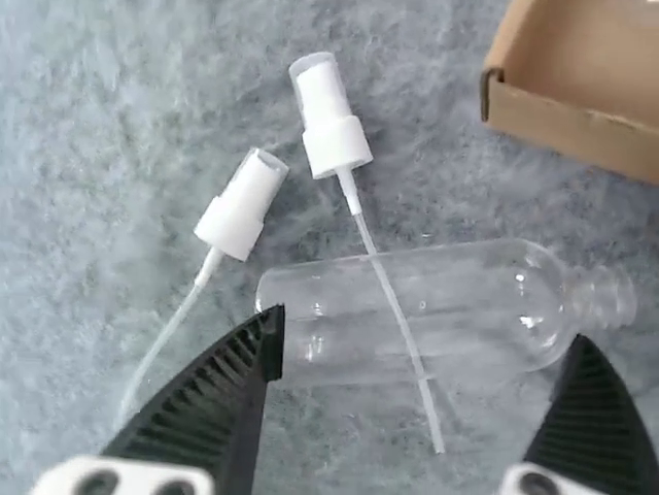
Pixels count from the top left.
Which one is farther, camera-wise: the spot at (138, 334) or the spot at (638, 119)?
the spot at (138, 334)
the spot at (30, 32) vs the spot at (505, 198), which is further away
the spot at (30, 32)
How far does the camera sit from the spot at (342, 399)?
0.180 meters
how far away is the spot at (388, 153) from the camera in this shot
0.178 meters
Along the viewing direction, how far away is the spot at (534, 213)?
0.161 meters
